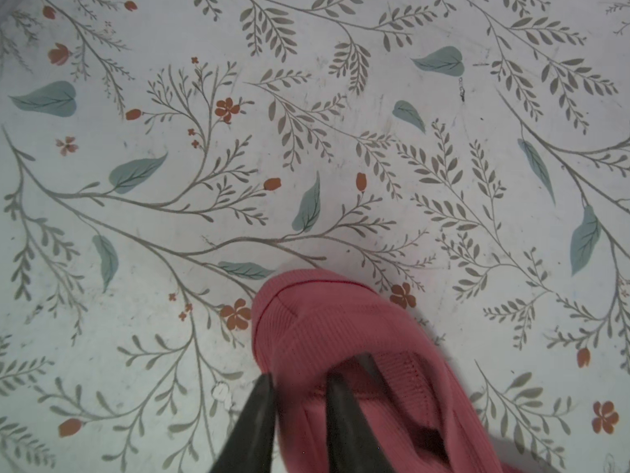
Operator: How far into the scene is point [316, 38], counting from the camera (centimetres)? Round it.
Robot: Its depth is about 16 centimetres.
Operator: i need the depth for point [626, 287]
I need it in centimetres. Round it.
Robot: I'd say 17 centimetres.
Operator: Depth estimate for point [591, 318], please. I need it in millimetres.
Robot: Depth: 164 millimetres.
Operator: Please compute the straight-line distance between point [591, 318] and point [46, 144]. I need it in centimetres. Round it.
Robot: Somewhere around 32 centimetres.
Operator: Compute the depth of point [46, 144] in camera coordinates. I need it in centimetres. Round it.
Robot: Roughly 14 centimetres.
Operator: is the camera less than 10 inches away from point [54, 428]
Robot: Yes
